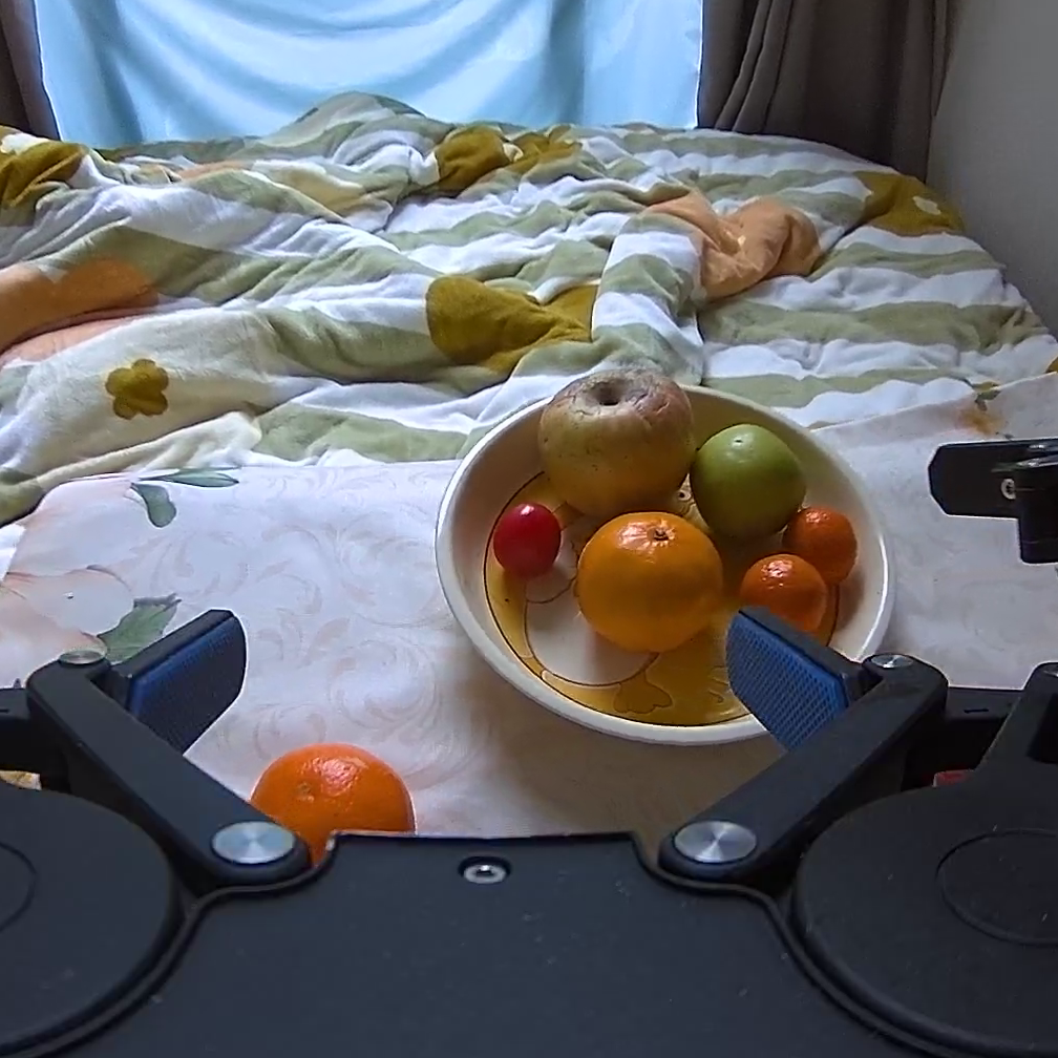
**Question:** Suppose the camera were aimed squarely at the green apple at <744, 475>. Which way, left or right, should it pan to center the red cherry tomato at <528, 532>?
**Answer:** left

**Question:** If you resized a life-size image of the red cherry tomato at <528, 532> to match the actual dimensions of the orange at <651, 575>, would you be shrinking it?
**Answer:** no

**Question:** Someone behind the camera has a finger on the red cherry tomato at <528, 532>. Should I tell them to slide it left or right to reach the green apple?
**Answer:** right

**Question:** A slot cut to match the width of the orange at <651, 575> is used for the red cherry tomato at <528, 532>. Is the slot too wide or too narrow for it?
**Answer:** too wide

